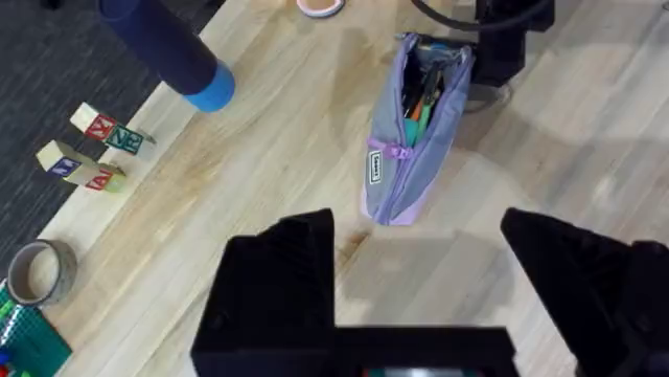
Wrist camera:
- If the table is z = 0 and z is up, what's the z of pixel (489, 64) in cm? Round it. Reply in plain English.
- Its height is 11 centimetres.
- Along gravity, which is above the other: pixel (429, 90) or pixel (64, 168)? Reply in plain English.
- It's pixel (64, 168).
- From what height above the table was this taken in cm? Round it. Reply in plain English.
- It's 49 centimetres up.
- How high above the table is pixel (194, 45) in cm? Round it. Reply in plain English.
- It's 11 centimetres up.
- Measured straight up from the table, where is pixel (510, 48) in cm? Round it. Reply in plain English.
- Its height is 11 centimetres.
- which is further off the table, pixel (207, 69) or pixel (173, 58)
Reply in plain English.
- Pixel (173, 58) is higher.
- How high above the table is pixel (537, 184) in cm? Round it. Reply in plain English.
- Its height is 0 centimetres.
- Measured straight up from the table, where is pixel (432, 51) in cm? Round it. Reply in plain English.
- It's 5 centimetres up.
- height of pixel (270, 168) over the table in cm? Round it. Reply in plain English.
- It's 0 centimetres up.
